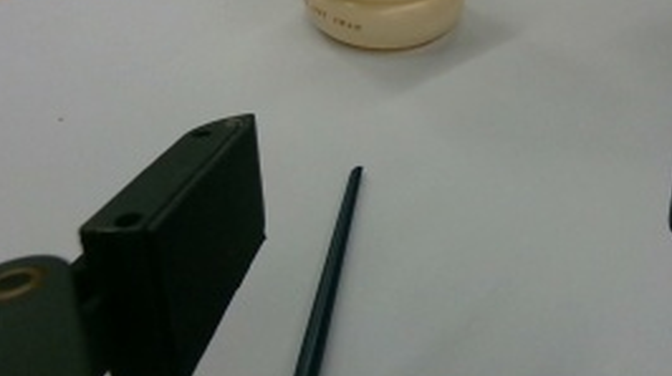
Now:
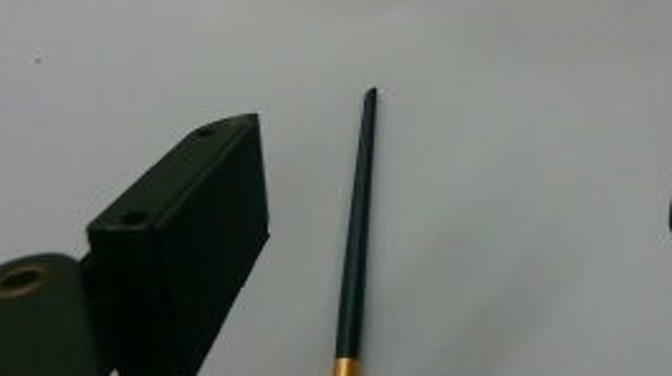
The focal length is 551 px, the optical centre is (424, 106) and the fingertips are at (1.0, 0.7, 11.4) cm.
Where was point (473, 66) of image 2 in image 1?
[455, 156]
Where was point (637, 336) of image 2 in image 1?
out of view
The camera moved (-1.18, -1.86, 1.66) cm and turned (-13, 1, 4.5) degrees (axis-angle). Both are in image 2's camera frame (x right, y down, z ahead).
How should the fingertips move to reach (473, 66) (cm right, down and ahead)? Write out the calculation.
Same point in image 1: (455, 156)
Lens distortion: small
Corrected for the turn = (455, 156) rotated by (13, -1, -4.5) degrees = (444, 28)
Shift in y = 28 - 66 = -38 px
Pixels from centre = 28 - 106 = -78 px
Depth = (focal length * move down - pixels from centre * move ahead) / shift = (551 * (-1.86) - (-78) * 1.66) / (-38) = (-1024.86 - (-129.48)) / (-38) = -895.38 / (-38) = 23.6 cm
Right of the camera = (x - centre x) * depth / focal length = (473 - 424) * 23.6 / 551 = 2.1 cm
Down from the camera = (y - centre y) * depth / focal length = (66 - 106) * 23.6 / 551 = -1.7 cm
From the fingertips = (right, down, depth) - fingertips = (2.1, -1.7, 23.6) - (1.0, 0.7, 11.4) = (1.1, -2.4, 12.2) cm
Between the fingers? no
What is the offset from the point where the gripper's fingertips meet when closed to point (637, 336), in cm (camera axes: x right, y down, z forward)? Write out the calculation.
Same point in image 1: out of view, so can't triangulate
Depth ≈ 16.9 cm
Right of the camera = (x - centre x) * depth / focal length = (637 - 424) * 16.9 / 551 = 6.5 cm
Down from the camera = (y - centre y) * depth / focal length = (336 - 106) * 16.9 / 551 = 7.1 cm
From the fingertips = (right, down, depth) - fingertips = (6.5, 7.1, 16.9) - (1.0, 0.7, 11.4) = (5.5, 6.4, 5.5) cm
Between the fingers? no
